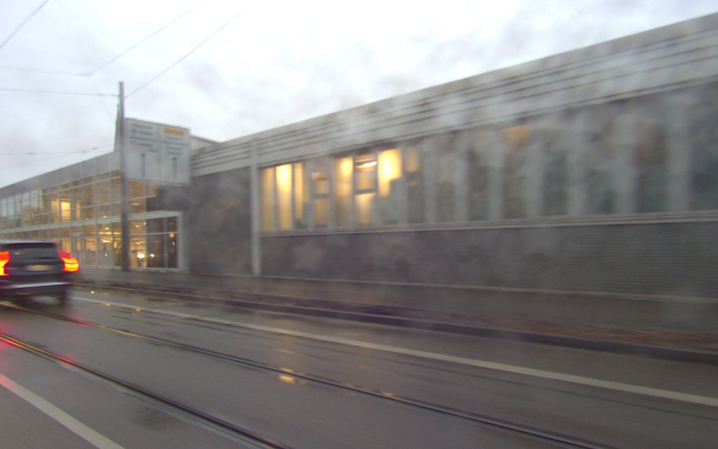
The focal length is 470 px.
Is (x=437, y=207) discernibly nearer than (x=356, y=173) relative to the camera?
Yes

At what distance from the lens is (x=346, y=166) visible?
16759 mm

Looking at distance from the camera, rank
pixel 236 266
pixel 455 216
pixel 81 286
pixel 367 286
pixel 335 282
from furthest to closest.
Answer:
pixel 236 266, pixel 335 282, pixel 367 286, pixel 455 216, pixel 81 286

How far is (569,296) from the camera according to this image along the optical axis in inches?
459

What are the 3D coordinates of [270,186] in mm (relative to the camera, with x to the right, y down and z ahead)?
(-3621, -1498, 19152)

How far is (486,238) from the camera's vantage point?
13.2 metres

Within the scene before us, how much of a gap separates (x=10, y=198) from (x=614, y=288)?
48100 millimetres

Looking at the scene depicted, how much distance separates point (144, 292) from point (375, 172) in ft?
27.7

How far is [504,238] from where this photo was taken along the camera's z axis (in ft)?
42.3

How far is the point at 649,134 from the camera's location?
11.0m

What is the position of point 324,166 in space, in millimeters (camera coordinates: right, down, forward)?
(-1358, -2181, 18381)

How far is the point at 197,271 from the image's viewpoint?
2228 cm

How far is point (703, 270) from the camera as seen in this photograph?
33.5ft

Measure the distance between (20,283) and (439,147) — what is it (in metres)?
11.4

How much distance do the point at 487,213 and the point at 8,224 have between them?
45.7 meters

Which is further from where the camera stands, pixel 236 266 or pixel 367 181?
pixel 236 266

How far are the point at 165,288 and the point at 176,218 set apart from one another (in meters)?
7.66

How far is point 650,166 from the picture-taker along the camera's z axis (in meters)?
10.9

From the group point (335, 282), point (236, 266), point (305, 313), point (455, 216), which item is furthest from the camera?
point (236, 266)

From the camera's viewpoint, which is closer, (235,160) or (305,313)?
(305,313)

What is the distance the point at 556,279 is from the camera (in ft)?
39.5

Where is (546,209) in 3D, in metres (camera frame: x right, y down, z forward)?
(4.81, -0.37, 12.31)

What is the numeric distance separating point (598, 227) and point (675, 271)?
5.88 feet
